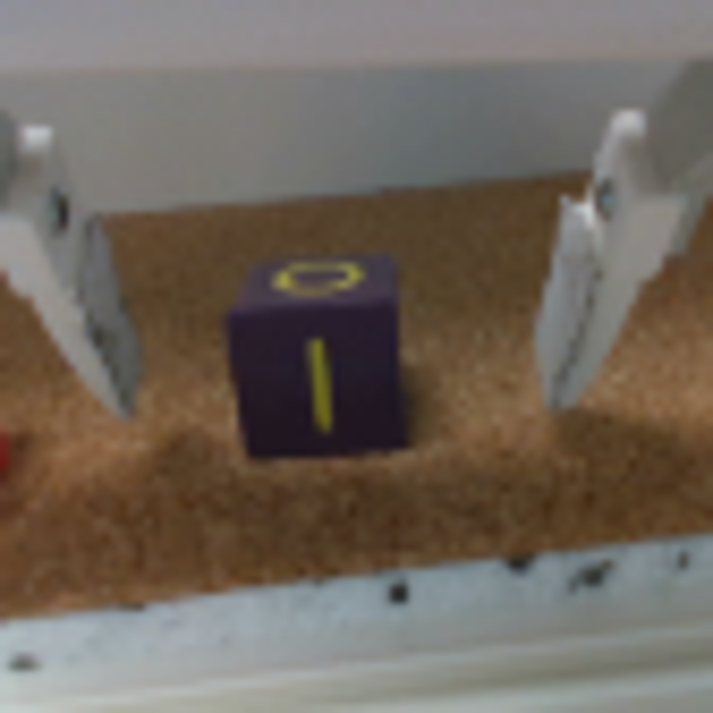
Compare the depth of pixel (309,623) and pixel (284,97). Which is farther?
Answer: pixel (284,97)
Pixel (479,403) or pixel (420,649), farther from camera?
Answer: pixel (479,403)
Need depth of pixel (589,589) from the camera.
Answer: 0.16m
camera to pixel (572,606) distance pls
Answer: 0.16m
So how far away from us is pixel (46,657) in this picture?
Answer: 0.15m
In three-dimensional space, how far apart are pixel (572,606) and pixel (420,649)?
Answer: 0.03m
Measure the straight-line distance from pixel (284,97) to pixel (479,403).
Answer: 0.26m
